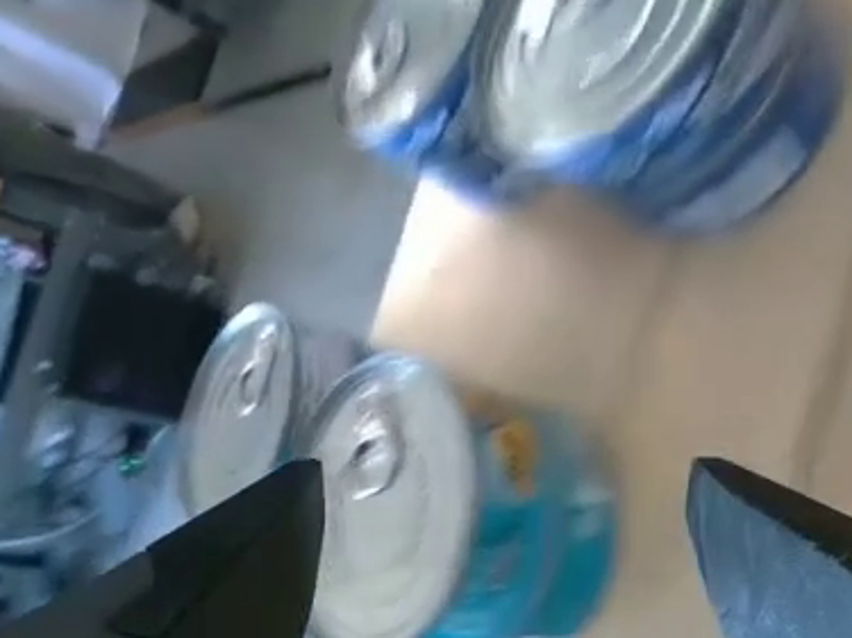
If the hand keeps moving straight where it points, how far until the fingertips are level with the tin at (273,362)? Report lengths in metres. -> 0.148 m.
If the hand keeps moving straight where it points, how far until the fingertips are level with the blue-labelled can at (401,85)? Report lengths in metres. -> 0.177 m.
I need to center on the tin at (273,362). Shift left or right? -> Left.
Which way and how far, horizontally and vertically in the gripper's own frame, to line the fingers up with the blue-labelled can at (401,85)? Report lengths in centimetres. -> 2.7 cm to the left; 6.0 cm up.
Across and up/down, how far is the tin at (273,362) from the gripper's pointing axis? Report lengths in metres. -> 0.072 m to the left; 0.032 m down.
